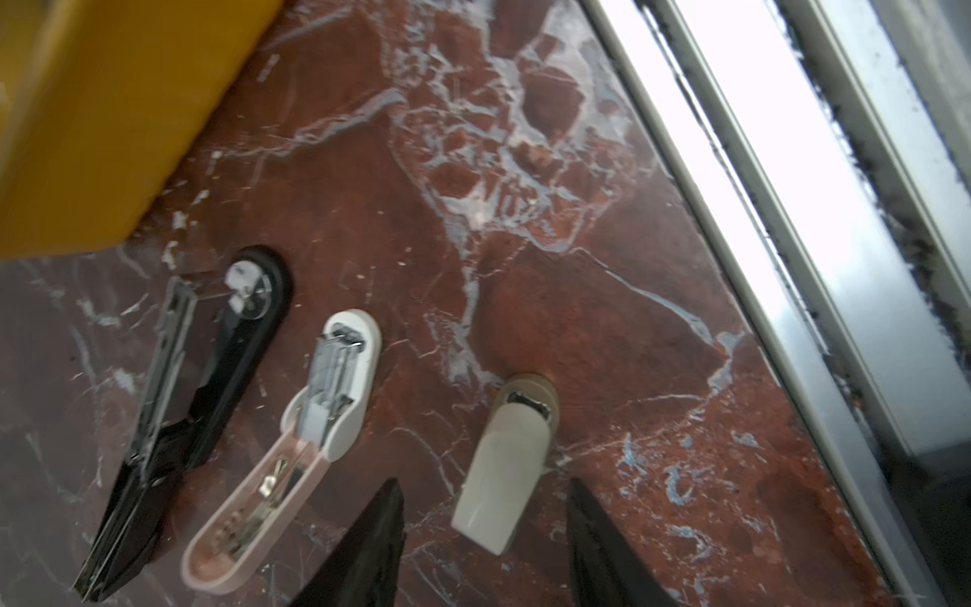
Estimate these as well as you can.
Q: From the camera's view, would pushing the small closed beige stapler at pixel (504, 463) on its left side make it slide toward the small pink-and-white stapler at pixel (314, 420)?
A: no
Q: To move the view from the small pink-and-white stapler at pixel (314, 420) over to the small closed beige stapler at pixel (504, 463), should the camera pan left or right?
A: right
